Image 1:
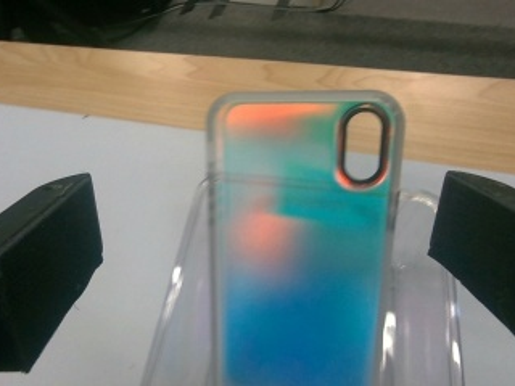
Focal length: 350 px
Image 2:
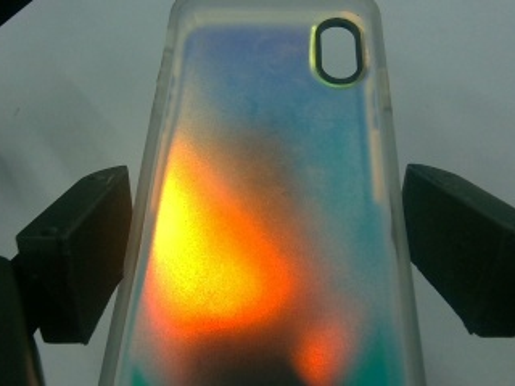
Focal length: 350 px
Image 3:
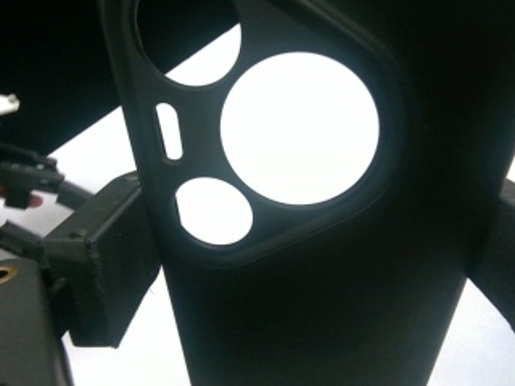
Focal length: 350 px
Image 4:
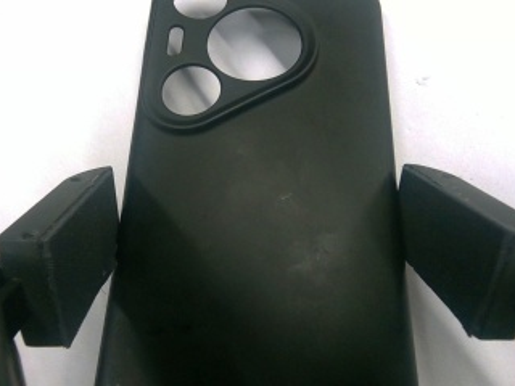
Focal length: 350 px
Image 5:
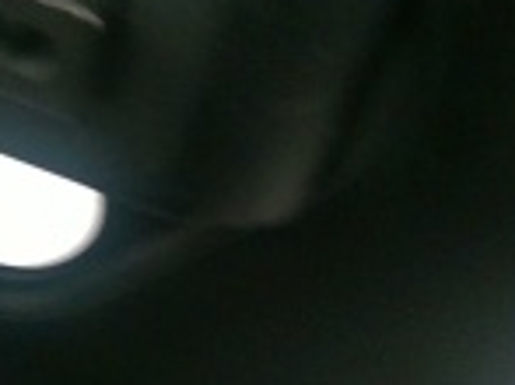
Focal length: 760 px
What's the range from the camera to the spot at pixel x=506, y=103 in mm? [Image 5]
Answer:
Approx. 74 mm.
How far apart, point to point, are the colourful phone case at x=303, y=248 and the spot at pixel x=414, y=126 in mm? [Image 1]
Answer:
Approx. 181 mm.
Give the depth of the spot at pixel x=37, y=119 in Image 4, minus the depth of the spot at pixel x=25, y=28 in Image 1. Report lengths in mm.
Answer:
-1165 mm.
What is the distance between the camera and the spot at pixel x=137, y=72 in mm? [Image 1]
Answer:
Approx. 339 mm.
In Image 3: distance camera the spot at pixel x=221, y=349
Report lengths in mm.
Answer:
Approx. 95 mm.
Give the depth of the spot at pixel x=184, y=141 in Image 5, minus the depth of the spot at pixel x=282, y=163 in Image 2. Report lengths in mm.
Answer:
-29 mm.
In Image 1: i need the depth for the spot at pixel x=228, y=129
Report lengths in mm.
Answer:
Approx. 138 mm.
